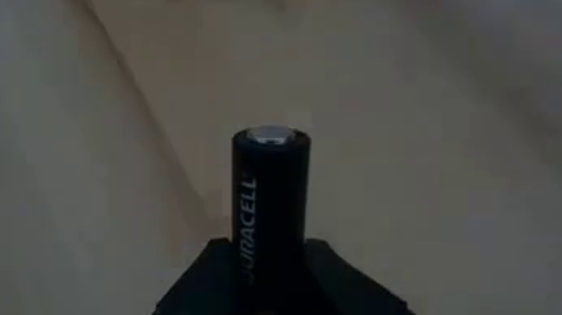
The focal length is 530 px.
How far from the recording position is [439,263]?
6.90 inches

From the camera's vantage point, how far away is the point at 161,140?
8.06 inches

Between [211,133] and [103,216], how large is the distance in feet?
0.172

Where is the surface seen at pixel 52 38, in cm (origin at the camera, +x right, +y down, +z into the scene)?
(-10.7, -5.6, 23.7)

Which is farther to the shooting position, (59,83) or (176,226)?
(59,83)

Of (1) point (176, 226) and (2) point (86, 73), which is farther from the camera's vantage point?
(2) point (86, 73)

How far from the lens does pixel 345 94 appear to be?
21.2 centimetres

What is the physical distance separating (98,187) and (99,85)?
5.1 centimetres

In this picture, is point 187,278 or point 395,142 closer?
point 187,278

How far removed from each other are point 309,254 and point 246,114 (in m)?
0.118

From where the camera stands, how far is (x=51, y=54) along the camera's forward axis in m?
0.232

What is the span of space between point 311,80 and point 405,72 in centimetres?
3.7

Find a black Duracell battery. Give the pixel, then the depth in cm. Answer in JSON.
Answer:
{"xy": [268, 229], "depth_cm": 9.3}

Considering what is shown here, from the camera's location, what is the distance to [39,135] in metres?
0.208

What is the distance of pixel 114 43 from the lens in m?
0.233

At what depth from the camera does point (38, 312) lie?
0.170m

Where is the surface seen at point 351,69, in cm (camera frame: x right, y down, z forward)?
(2.7, -3.5, 21.9)

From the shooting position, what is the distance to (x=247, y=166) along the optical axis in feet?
0.302
